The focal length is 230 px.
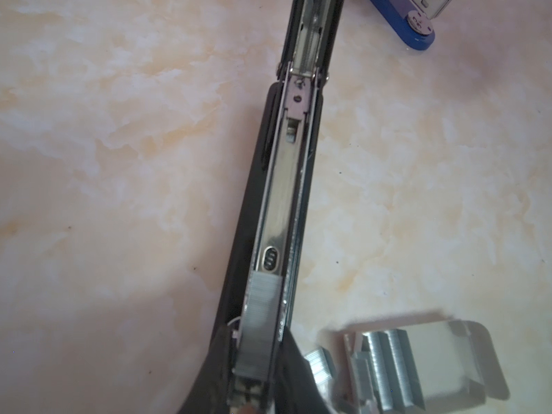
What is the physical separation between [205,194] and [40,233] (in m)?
0.083

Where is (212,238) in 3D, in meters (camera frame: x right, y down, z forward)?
(-0.037, 0.017, 0.129)

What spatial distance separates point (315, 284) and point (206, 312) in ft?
0.208

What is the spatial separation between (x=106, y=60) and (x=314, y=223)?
0.551ft

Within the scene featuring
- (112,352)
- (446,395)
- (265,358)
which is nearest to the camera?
(265,358)

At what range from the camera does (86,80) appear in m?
0.133

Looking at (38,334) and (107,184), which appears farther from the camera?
(107,184)

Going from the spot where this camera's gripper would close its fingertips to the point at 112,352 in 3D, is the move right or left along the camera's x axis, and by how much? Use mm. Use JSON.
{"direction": "left", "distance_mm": 66}

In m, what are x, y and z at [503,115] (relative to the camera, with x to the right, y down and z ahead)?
(0.215, -0.082, 0.244)

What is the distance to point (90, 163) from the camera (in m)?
0.121

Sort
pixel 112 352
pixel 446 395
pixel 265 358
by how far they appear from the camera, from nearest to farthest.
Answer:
1. pixel 265 358
2. pixel 112 352
3. pixel 446 395

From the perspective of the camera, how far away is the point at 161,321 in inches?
4.35

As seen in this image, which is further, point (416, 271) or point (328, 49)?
point (416, 271)

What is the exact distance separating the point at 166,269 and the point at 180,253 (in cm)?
1.0

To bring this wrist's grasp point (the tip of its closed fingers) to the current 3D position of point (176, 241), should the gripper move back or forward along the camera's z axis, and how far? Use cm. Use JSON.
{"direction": "forward", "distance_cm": 2.9}

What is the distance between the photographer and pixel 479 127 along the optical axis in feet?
0.748

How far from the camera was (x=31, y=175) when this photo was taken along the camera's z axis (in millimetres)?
110

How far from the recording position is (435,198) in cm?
18.7

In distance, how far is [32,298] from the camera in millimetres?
97

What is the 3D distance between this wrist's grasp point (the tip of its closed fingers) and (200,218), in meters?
0.066

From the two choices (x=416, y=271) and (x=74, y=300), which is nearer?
(x=74, y=300)

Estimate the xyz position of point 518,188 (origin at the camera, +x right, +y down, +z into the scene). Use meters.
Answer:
(0.202, -0.015, 0.218)

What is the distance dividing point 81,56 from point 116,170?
8.0 cm

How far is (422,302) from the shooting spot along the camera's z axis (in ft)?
0.515

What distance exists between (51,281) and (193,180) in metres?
0.082

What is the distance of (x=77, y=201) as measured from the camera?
11.3cm

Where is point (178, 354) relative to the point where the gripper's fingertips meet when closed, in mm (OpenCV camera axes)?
(-37, 16, 15)
